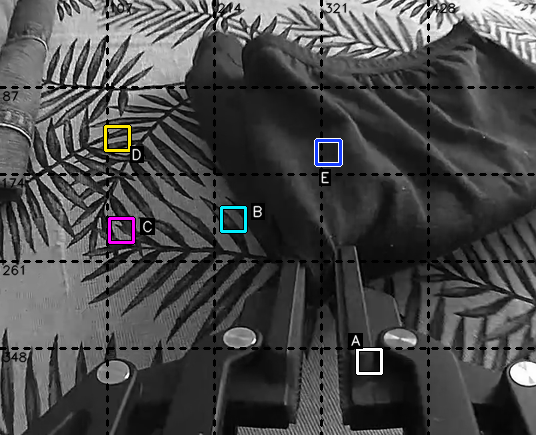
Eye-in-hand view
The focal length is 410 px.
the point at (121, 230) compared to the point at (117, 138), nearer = the point at (121, 230)
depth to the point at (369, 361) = 7.7 centimetres
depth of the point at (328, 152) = 14.8 centimetres
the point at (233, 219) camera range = 16.7 centimetres
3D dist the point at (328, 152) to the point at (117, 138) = 10.4 centimetres
